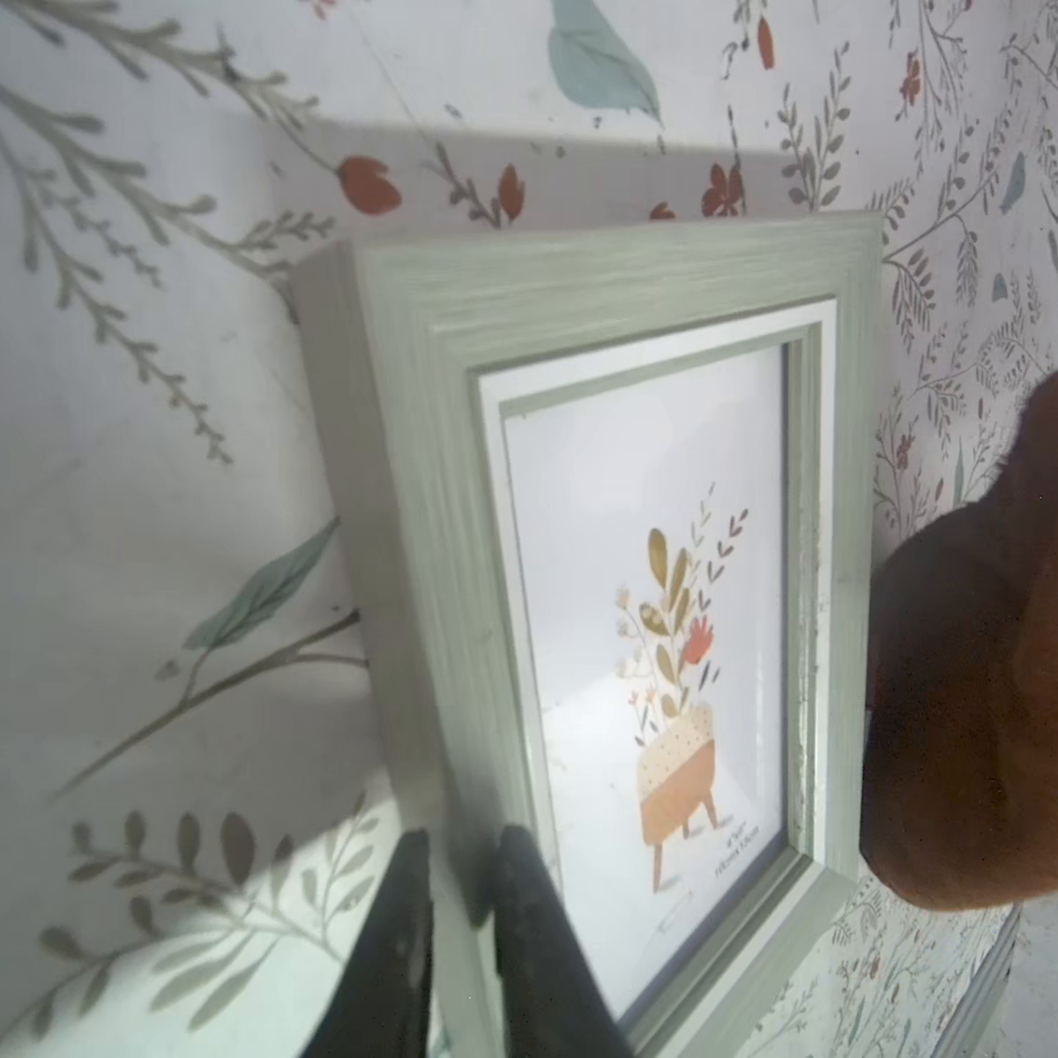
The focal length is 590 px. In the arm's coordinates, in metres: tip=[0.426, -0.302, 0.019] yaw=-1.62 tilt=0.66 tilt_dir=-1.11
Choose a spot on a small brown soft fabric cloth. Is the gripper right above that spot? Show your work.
Small brown soft fabric cloth: at (1021, 795)
Spot straight below the gripper: (437, 814)
Gap right in the picture ~ 0.167 m
Gap up in the picture ~ -0.035 m (as if seen from straight overhead; perspective puts the point's pixel above the landing spot)
Picture right, in the arm's axes = (cos(yaw), sin(yaw)) = (cos(-1.62), sin(-1.62)) = (-0.049, -0.999)
Picture up, in the arm's axes = (-sin(yaw), cos(yaw)) = (0.999, -0.049)
Move = gap right * picture right + gap up * picture up = 0.167 * (-0.049, -0.999) + (-0.035) * (0.999, -0.049) = (-0.043, -0.165) m
New position = tip + move = (0.426, -0.302) + (-0.043, -0.165) = (0.383, -0.467) m
Length of the move = sqrt((-0.043)**2 + (-0.165)**2) = 0.171 m
Lined up (within 0.02 m)? 0.171 >= 0.02, so no
